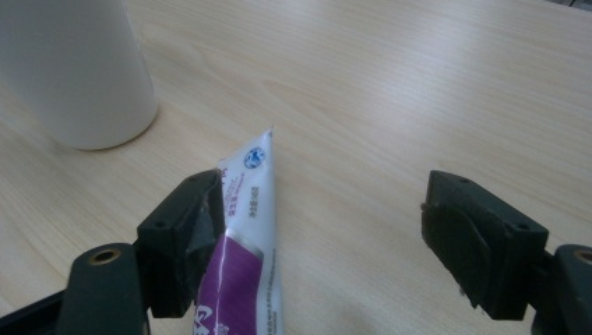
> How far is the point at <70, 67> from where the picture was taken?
about 15 centimeters
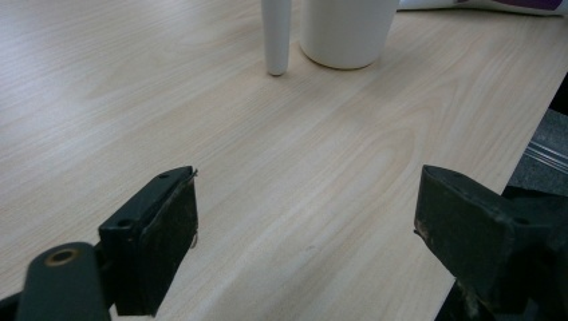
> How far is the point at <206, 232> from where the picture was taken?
about 14 centimeters
